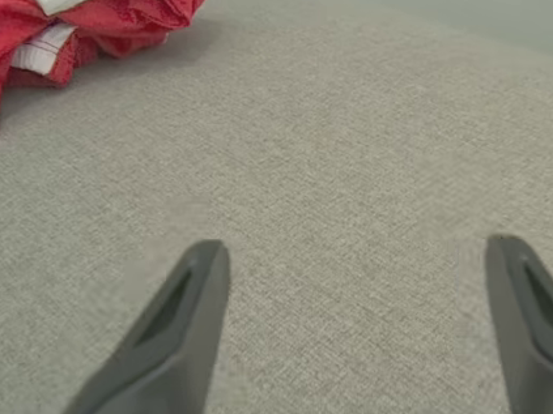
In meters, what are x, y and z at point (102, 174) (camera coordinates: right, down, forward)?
(-0.084, -0.016, 0.325)

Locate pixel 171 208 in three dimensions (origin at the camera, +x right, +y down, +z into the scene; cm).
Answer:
(-4.6, 0.1, 29.4)

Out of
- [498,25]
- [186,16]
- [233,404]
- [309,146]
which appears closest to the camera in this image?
[233,404]

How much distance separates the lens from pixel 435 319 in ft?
0.733

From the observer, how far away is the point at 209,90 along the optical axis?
384 mm

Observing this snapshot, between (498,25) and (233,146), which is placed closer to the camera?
(233,146)

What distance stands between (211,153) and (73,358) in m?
0.127

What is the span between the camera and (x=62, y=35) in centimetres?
39.1

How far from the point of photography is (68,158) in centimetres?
34.2

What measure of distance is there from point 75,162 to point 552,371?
295 mm

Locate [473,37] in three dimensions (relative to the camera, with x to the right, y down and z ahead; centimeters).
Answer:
(14.2, -12.2, 45.2)

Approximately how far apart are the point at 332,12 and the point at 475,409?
0.367 meters

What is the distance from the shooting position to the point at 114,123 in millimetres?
364

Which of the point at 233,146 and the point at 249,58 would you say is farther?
the point at 249,58

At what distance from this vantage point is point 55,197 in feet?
1.030

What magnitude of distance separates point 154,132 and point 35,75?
0.111m

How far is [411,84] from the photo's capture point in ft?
1.229

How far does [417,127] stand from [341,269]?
11.4 centimetres

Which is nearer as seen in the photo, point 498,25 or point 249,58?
point 249,58

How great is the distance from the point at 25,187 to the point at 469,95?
239 millimetres

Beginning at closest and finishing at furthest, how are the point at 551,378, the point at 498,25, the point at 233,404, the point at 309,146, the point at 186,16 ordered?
1. the point at 551,378
2. the point at 233,404
3. the point at 309,146
4. the point at 186,16
5. the point at 498,25

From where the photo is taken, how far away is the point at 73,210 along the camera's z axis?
30.3 centimetres

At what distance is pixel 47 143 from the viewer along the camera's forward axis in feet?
1.167
